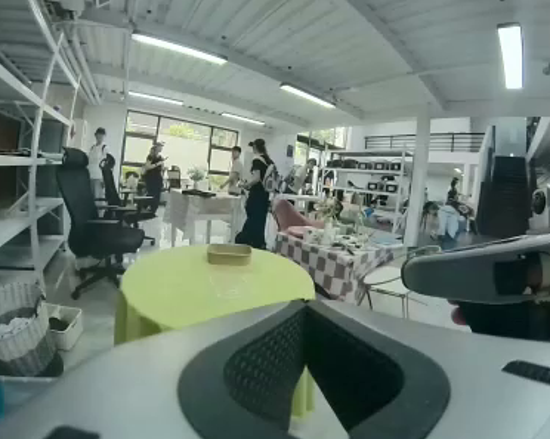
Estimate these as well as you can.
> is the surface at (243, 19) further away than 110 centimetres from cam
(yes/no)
Yes
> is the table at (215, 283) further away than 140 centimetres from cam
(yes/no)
No
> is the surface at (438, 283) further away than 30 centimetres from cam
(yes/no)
No
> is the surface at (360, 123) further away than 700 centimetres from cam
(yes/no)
No
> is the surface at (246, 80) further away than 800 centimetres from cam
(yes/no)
No
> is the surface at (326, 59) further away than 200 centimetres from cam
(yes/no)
Yes
